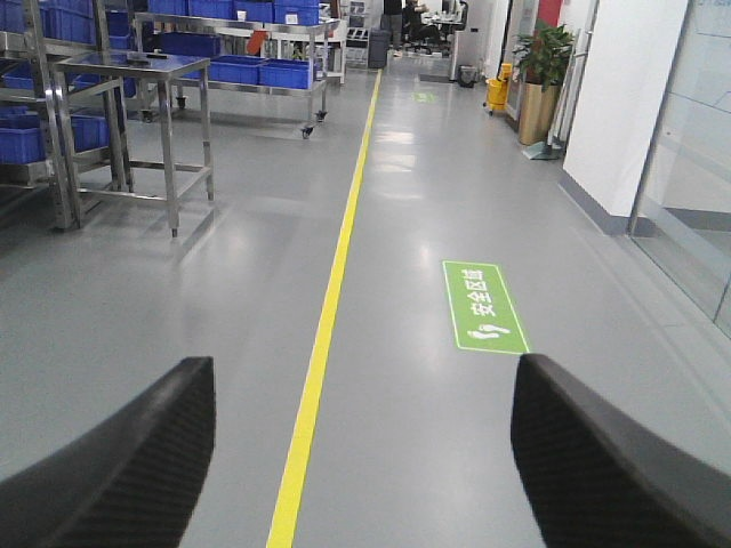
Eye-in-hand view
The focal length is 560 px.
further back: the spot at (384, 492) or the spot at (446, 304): the spot at (446, 304)
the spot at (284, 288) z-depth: 2.36 m
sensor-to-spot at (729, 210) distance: 2.35 m
